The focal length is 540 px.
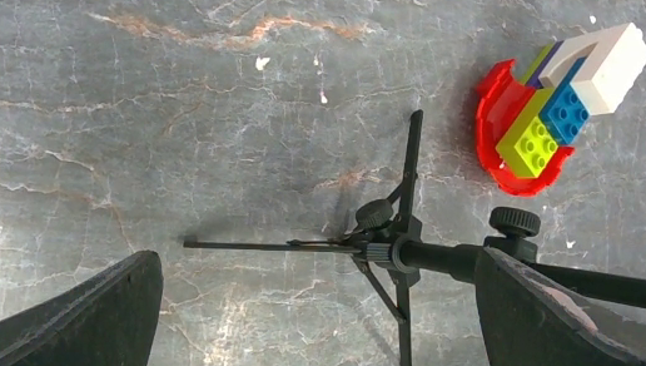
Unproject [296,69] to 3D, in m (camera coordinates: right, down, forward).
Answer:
(-0.018, -0.073, 0.353)

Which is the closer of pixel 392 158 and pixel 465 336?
pixel 392 158

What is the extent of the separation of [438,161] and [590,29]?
0.21 m

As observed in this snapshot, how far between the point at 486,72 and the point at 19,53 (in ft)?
1.06

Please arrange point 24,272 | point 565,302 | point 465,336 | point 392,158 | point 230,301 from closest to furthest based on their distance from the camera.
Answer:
1. point 565,302
2. point 24,272
3. point 230,301
4. point 392,158
5. point 465,336

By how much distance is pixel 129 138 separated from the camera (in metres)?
0.30

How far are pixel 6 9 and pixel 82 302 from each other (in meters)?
0.24

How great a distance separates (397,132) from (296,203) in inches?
3.71

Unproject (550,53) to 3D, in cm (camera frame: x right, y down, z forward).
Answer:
(18.5, -10.6, 44.2)

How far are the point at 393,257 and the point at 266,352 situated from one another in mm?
110

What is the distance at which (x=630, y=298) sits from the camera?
0.611 ft

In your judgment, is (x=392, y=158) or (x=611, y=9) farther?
(x=611, y=9)

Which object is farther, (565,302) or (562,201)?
(562,201)

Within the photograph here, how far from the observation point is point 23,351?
0.08 metres

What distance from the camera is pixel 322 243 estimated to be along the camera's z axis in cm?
34.4

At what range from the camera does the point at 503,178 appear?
0.40m

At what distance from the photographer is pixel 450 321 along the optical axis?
0.41m

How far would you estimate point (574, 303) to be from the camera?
0.335 ft

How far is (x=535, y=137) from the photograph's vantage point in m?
0.39

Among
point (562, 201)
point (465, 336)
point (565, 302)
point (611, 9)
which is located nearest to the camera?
point (565, 302)

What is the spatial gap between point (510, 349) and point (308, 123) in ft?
0.83

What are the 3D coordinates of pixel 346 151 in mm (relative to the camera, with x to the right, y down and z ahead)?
(16, -21, 369)

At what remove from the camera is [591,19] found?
1.600 ft
